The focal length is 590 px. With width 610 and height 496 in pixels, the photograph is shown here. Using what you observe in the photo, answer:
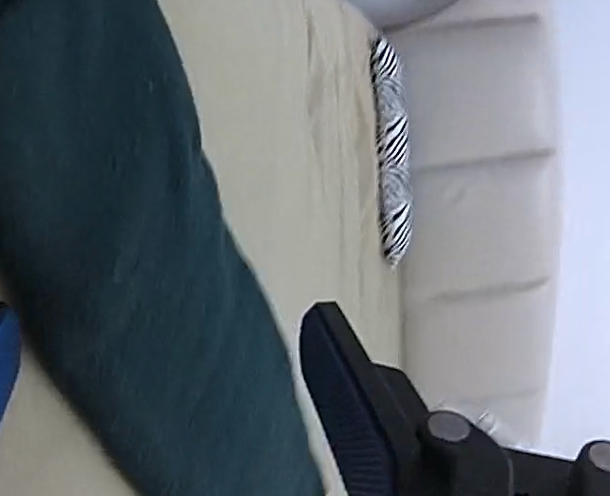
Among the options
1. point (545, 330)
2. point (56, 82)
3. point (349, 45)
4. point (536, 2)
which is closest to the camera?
point (56, 82)

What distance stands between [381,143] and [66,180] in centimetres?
141.1

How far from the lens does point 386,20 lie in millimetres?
1869

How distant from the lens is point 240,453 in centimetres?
24.9

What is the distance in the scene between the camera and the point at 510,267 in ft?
6.203

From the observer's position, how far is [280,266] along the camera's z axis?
0.357 meters

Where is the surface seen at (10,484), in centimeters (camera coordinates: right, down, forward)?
(-6.5, 5.9, 11.8)

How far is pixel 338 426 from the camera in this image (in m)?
0.109

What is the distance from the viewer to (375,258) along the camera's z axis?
1187 millimetres

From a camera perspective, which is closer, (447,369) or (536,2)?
(536,2)

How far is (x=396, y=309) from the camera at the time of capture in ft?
5.966

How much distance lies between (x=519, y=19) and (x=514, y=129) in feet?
1.154

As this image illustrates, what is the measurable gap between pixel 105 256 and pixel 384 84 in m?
1.426

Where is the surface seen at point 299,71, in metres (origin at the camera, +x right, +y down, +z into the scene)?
(-0.001, -0.139, 0.451)

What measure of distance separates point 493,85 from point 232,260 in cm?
170.4

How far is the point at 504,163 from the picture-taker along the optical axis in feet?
5.889

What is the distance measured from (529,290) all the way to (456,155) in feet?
1.788

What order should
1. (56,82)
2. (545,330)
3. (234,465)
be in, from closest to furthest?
(56,82) → (234,465) → (545,330)

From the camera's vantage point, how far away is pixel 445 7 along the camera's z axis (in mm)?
1761

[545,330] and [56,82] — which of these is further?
[545,330]

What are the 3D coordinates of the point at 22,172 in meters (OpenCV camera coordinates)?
(-0.061, -0.016, 0.115)

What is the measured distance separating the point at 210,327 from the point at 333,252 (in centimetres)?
37.1

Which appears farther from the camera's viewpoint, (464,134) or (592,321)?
(592,321)
